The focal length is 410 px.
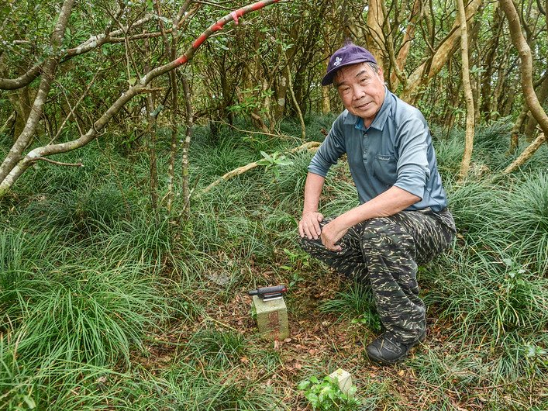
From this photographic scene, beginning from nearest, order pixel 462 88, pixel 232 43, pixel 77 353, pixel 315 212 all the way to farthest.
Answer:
pixel 77 353, pixel 315 212, pixel 232 43, pixel 462 88

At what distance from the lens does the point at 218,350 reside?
2.51 metres

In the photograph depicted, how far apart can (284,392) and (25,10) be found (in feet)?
10.4

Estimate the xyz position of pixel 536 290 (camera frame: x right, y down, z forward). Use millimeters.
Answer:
(1665, 538, 2553)

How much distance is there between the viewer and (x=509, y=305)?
248cm

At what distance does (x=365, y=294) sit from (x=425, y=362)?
572mm

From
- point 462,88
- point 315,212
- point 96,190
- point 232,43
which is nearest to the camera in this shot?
point 315,212

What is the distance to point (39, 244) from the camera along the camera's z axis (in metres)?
3.00

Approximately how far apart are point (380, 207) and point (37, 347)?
6.47ft

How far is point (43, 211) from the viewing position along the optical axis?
360 cm

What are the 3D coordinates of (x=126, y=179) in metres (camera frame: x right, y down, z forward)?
(-1.40, -0.25, 3.91)

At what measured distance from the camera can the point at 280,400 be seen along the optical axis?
2.17 m

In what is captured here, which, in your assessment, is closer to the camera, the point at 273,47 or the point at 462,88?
the point at 273,47

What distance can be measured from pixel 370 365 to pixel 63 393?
1661mm

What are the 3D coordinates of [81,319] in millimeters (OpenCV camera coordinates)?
(-1061, 628, 2278)

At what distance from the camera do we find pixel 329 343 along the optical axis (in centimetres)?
266

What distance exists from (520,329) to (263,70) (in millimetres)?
4030

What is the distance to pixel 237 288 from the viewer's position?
316 cm

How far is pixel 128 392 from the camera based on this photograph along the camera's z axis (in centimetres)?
212

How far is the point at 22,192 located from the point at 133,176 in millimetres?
1188

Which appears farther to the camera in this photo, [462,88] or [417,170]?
[462,88]

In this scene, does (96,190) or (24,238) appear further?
(96,190)

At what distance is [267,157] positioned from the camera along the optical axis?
9.33 feet
